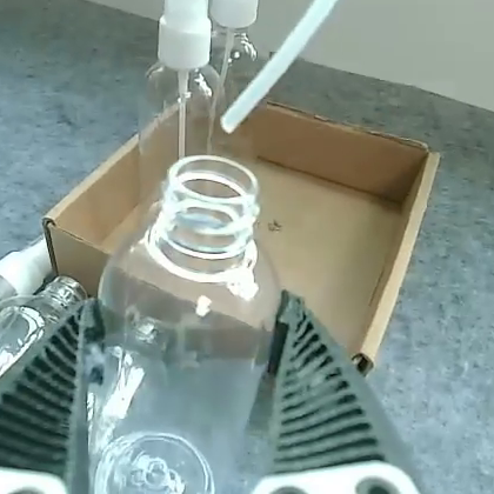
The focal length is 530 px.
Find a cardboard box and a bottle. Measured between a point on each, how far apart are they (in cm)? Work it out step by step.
Cardboard box: at (345, 188), depth: about 33.2 cm
Bottle: at (189, 288), depth: about 11.4 cm
Gap in the image plane: about 9.6 cm
Depth gap = 33.2 - 11.4 = 21.8 cm
Total distance = sqrt(gap in the image plane^2 + depth gap^2) = sqrt(9.6^2 + 21.8^2) = 23.8 cm
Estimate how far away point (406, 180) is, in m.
0.312
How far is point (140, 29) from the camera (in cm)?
50.4
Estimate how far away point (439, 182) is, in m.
0.346
